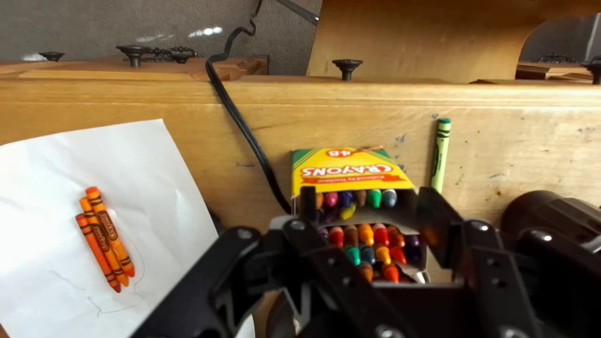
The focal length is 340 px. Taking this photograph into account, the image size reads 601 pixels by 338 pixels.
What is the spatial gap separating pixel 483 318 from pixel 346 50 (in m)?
0.58

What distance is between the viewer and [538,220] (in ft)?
0.88

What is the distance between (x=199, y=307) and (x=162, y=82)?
0.23 metres

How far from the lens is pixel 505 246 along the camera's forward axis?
122 mm

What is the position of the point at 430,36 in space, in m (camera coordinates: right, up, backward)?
(0.216, 0.227, -0.587)

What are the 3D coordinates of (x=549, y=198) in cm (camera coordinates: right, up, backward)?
(20.1, -2.3, -28.1)

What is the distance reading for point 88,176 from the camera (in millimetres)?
275

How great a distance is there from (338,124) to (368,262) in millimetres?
121

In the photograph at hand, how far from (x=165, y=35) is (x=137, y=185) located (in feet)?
2.67

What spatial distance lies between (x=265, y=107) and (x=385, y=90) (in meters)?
0.10

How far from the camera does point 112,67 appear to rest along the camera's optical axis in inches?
13.69

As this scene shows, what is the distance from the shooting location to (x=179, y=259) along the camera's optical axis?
0.976 feet

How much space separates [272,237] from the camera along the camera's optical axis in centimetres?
12.5

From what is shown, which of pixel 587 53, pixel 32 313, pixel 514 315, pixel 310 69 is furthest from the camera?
pixel 587 53

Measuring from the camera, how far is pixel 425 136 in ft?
0.92

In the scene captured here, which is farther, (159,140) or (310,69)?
(310,69)

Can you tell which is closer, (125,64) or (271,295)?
(271,295)

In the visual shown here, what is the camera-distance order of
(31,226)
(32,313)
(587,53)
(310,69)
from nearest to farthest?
(31,226) < (32,313) < (310,69) < (587,53)

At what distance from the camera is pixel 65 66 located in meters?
0.34

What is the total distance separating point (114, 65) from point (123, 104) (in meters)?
0.13

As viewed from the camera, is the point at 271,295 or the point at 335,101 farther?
the point at 271,295

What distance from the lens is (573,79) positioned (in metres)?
0.56

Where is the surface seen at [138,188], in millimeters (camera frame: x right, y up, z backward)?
(-130, -14, -272)
